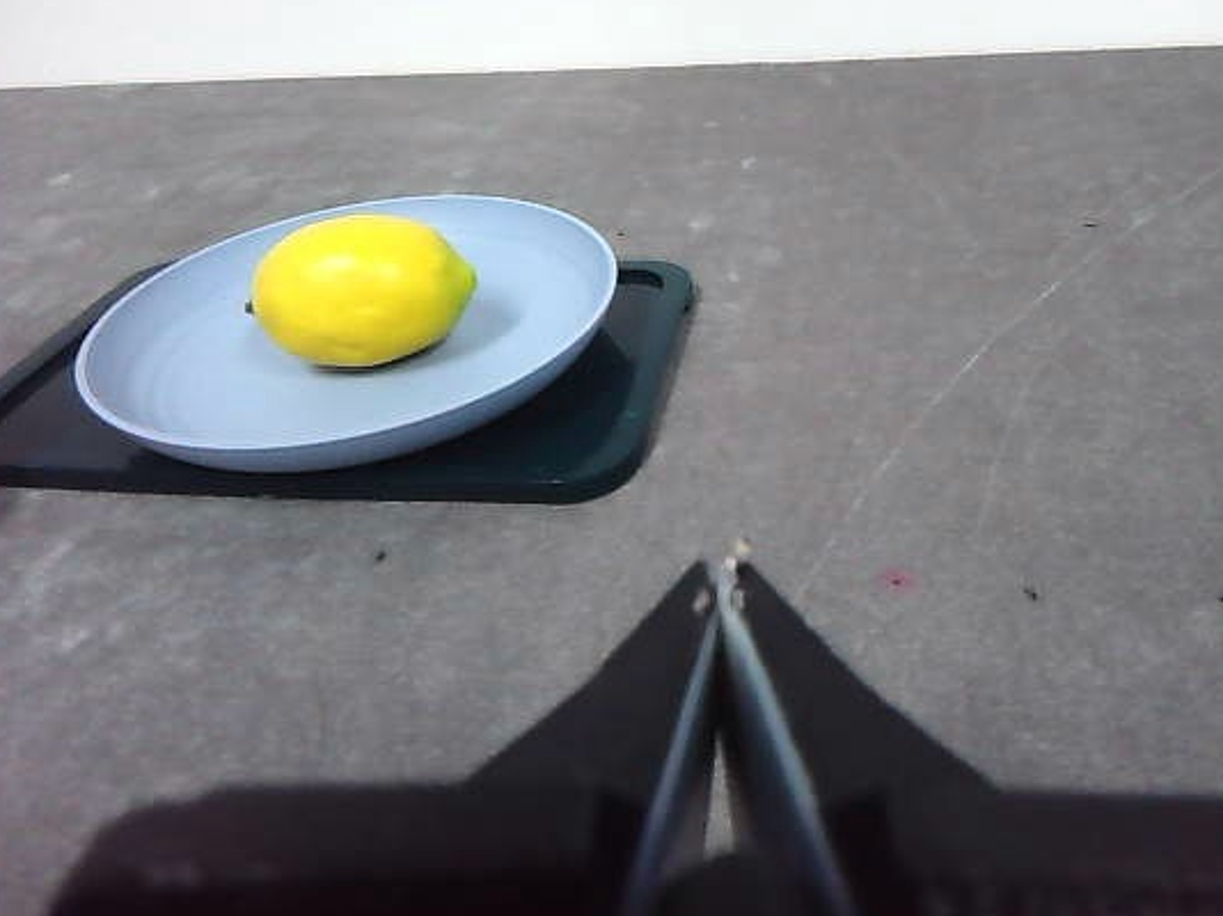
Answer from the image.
### From this photo, how wide is the lemon seen at (363, 289)?
7.8 centimetres

### How far does the lemon seen at (363, 289) lie from the point of view of this shot?
37.2 centimetres

